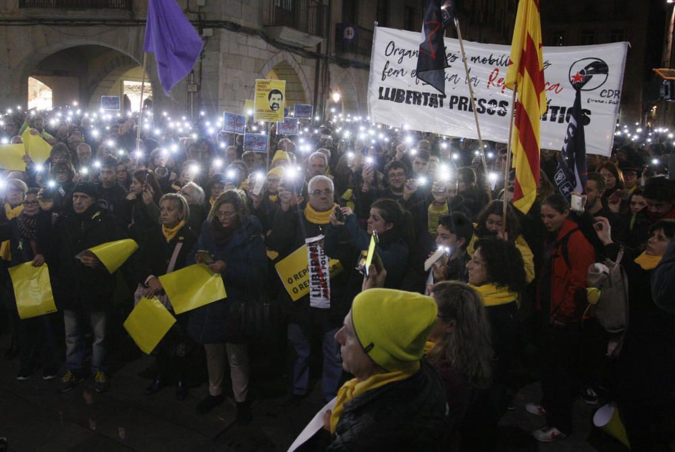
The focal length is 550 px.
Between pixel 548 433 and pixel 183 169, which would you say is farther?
pixel 183 169

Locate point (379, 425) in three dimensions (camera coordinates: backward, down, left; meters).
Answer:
(-1.73, 0.62, -0.13)

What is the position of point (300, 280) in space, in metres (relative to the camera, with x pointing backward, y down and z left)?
(-4.46, 0.44, 0.30)

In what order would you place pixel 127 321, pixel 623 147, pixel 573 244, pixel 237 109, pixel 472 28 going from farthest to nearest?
pixel 472 28 > pixel 237 109 > pixel 623 147 > pixel 127 321 > pixel 573 244

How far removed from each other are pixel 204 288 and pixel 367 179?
2.79 m

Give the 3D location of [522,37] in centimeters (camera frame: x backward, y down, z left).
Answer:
(-427, -145, -142)

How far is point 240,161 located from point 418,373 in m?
5.37

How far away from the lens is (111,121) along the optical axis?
47.3 ft

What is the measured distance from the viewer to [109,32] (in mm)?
18469

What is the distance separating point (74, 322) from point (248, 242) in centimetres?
173

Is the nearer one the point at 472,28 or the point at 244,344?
the point at 244,344

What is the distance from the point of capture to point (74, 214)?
15.3 feet

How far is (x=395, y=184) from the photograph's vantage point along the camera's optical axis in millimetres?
6082

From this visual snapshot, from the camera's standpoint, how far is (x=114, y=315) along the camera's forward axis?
16.4ft

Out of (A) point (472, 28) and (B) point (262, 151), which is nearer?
(B) point (262, 151)

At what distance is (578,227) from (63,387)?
4.21 meters

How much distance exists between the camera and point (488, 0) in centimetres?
3697

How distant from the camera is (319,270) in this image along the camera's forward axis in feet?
14.1

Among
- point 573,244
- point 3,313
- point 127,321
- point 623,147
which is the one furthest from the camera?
point 623,147

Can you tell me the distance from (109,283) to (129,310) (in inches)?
34.6

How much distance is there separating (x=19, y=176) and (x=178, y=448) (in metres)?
3.70

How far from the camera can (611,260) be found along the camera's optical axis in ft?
11.8

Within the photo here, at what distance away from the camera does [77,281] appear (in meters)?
4.57
